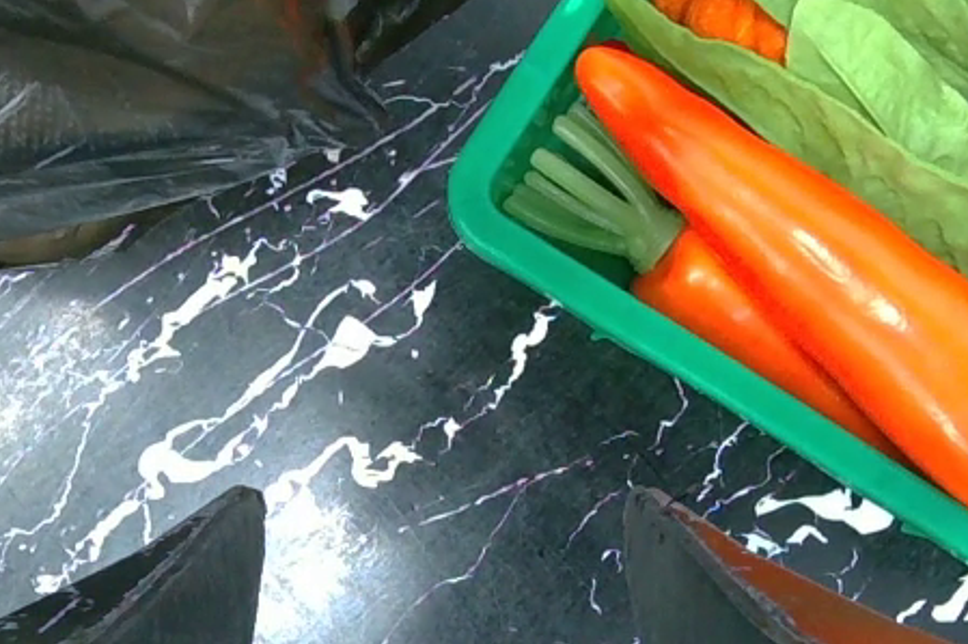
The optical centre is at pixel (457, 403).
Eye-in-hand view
Question: Describe the carrot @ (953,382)'s position with the gripper's fingertips as the reference point: three values x, y, z in millimetres, camera axes x right, y down, z forward.
Answer: 130, -25, 68

